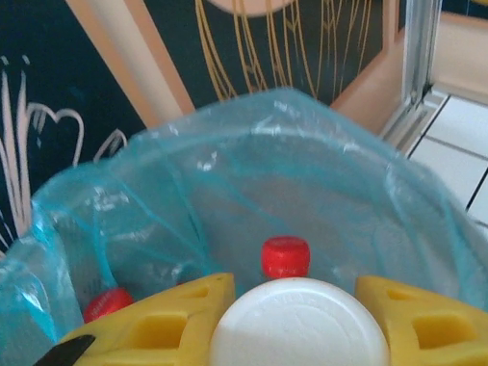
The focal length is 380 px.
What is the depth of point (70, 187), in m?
0.214
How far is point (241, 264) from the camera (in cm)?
27.9
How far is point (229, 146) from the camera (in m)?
0.240
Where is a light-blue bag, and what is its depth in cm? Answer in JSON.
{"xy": [184, 207], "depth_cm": 25.5}
